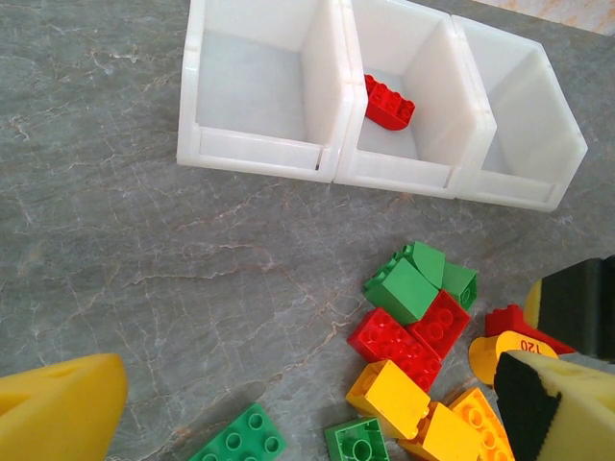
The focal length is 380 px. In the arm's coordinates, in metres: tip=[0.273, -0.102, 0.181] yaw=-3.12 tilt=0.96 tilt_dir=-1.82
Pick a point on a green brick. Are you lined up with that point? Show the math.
Green brick: at (356, 441)
Spot straight below the gripper: (214, 400)
Gap right in the picture ~ 0.087 m
Gap up in the picture ~ -0.023 m
Picture right, in the arm's axes = (cos(yaw), sin(yaw)) = (cos(-3.12), sin(-3.12)) = (-1.000, -0.022)
Picture up, in the arm's axes = (-sin(yaw), cos(yaw)) = (0.022, -1.000)
Move = gap right * picture right + gap up * picture up = 0.087 * (-1.000, -0.022) + (-0.023) * (0.022, -1.000) = (-0.088, 0.021) m
New position = tip + move = (0.273, -0.102) + (-0.088, 0.021) = (0.185, -0.081) m
Length of the move = sqrt((-0.088)**2 + 0.021**2) = 0.090 m
Lined up (within 0.02 m)? 0.090 >= 0.02, so no
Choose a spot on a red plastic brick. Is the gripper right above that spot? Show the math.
Red plastic brick: at (391, 110)
Spot straight below the gripper: (214, 400)
Gap right in the picture ~ 0.141 m
Gap up in the picture ~ 0.260 m
Picture right, in the arm's axes = (cos(yaw), sin(yaw)) = (cos(-3.12), sin(-3.12)) = (-1.000, -0.022)
Picture up, in the arm's axes = (-sin(yaw), cos(yaw)) = (0.022, -1.000)
Move = gap right * picture right + gap up * picture up = 0.141 * (-1.000, -0.022) + 0.260 * (0.022, -1.000) = (-0.135, -0.263) m
New position = tip + move = (0.273, -0.102) + (-0.135, -0.263) = (0.138, -0.365) m
Length of the move = sqrt((-0.135)**2 + (-0.263)**2) = 0.296 m
Lined up (within 0.02 m)? 0.296 >= 0.02, so no
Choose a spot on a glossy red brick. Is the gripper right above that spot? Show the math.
Glossy red brick: at (440, 327)
Spot straight below the gripper: (214, 400)
Gap right in the picture ~ 0.162 m
Gap up in the picture ~ 0.053 m
Picture right, in the arm's axes = (cos(yaw), sin(yaw)) = (cos(-3.12), sin(-3.12)) = (-1.000, -0.022)
Picture up, in the arm's axes = (-sin(yaw), cos(yaw)) = (0.022, -1.000)
Move = gap right * picture right + gap up * picture up = 0.162 * (-1.000, -0.022) + 0.053 * (0.022, -1.000) = (-0.161, -0.057) m
New position = tip + move = (0.273, -0.102) + (-0.161, -0.057) = (0.112, -0.159) m
Length of the move = sqrt((-0.161)**2 + (-0.057)**2) = 0.171 m
Lined up (within 0.02 m)? 0.171 >= 0.02, so no
